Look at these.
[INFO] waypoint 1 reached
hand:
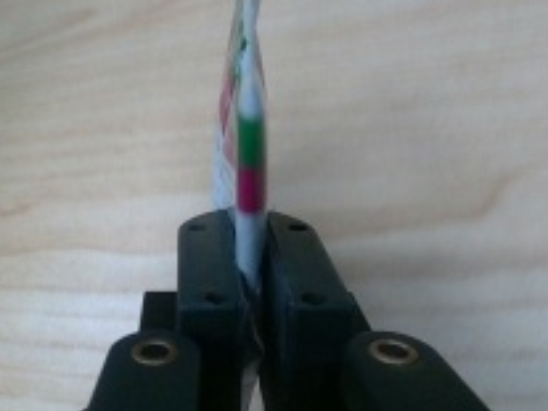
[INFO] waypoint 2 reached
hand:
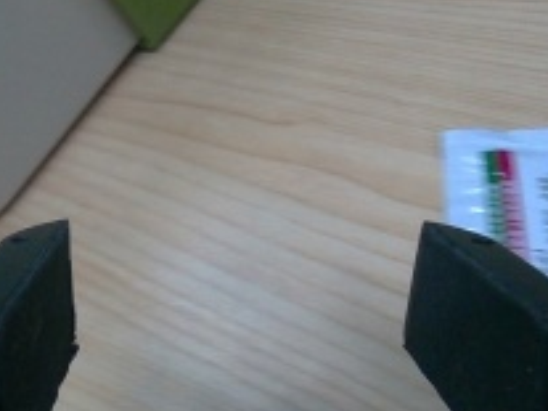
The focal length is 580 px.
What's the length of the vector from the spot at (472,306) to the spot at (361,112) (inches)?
4.5 inches.

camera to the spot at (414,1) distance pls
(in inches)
8.9 inches.

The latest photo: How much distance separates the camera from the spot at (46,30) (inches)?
6.6 inches.

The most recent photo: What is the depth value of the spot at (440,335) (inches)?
3.6 inches.

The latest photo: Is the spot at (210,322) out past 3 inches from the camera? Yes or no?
Yes.

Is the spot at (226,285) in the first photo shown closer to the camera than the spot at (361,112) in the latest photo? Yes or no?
Yes.

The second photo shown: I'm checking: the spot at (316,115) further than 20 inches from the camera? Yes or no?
No.

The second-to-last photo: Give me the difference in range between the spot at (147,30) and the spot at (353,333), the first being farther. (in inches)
5.1 inches.

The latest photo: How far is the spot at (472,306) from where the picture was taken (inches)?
3.3 inches.

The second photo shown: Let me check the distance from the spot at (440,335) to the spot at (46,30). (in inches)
5.5 inches.

